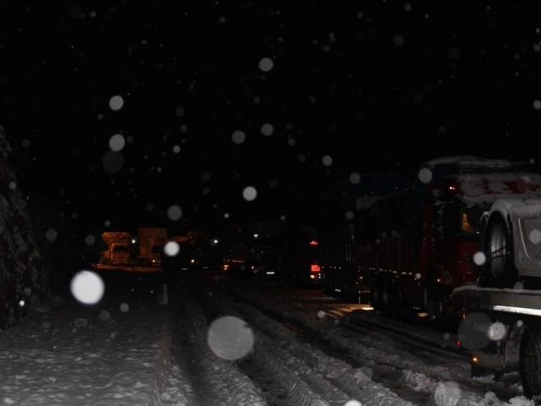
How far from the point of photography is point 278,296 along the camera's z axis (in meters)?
30.4

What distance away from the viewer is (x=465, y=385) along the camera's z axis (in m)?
11.1

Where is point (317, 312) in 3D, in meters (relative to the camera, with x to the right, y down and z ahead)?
(1.47, 3.42, 23.49)

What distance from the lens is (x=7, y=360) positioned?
12227 millimetres

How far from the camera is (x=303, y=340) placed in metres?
16.8

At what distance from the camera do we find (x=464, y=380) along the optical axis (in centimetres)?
1148

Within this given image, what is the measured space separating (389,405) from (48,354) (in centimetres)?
634

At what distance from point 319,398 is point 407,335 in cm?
784

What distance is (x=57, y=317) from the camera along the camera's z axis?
64.0ft

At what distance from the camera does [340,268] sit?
1134 inches

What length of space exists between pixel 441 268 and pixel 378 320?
3.64 metres

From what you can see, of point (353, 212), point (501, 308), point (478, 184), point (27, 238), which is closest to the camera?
point (501, 308)

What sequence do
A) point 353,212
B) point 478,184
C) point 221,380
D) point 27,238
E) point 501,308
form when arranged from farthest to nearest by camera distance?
point 353,212, point 27,238, point 478,184, point 221,380, point 501,308

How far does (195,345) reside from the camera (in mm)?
16005

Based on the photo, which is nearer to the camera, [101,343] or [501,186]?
[101,343]

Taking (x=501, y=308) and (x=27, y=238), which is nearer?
(x=501, y=308)

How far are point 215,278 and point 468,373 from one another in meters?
34.6

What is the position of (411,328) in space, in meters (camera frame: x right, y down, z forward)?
(3.58, 3.19, 19.05)

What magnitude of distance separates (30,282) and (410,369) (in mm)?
12219

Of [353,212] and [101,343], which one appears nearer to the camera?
[101,343]

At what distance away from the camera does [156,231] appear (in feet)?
253

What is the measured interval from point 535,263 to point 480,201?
7.86m

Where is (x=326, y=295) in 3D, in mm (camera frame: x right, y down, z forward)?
(2346, 3868, 31357)
